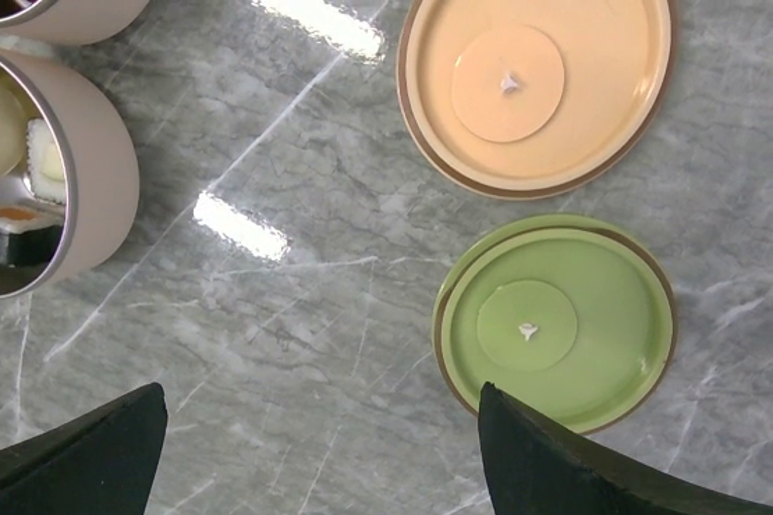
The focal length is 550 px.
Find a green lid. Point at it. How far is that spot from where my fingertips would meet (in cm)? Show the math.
Where the fingertips would meet: pixel (317, 399), depth ≈ 14.9 cm
Green lid: pixel (557, 313), depth ≈ 26.2 cm
Ahead = object depth − fingertip depth = 26.2 − 14.9 = 11.3 cm
Right of the fingertips ≈ 11.1 cm
Down from the fingertips ≈ -2.7 cm
Straight-line distance = √(ahead² + right² + down²) = √(11.3² + 11.1² + (-2.7)²) = 16.1 cm
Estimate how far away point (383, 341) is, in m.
0.297
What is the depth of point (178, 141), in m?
0.286
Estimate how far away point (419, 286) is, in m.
0.283
